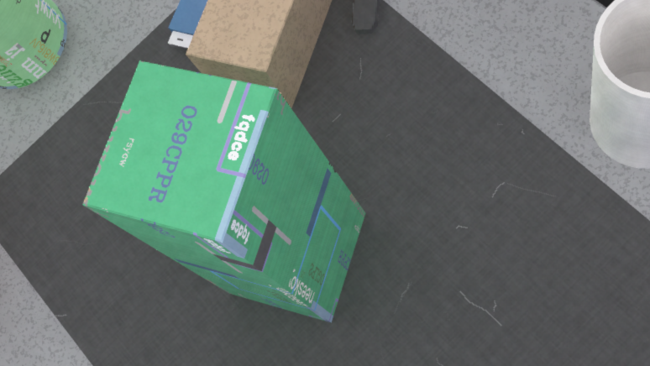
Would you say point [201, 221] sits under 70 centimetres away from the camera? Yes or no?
yes

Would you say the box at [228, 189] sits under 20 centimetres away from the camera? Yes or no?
no

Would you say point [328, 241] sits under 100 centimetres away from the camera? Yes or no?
yes

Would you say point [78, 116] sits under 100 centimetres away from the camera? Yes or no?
yes

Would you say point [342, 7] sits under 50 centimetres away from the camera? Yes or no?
no

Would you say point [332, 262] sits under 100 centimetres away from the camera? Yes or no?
yes

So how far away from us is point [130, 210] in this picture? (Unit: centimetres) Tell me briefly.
Maybe 39.7 centimetres.

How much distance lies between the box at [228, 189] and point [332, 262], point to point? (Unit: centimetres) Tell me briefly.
Roughly 15.7 centimetres in a straight line.

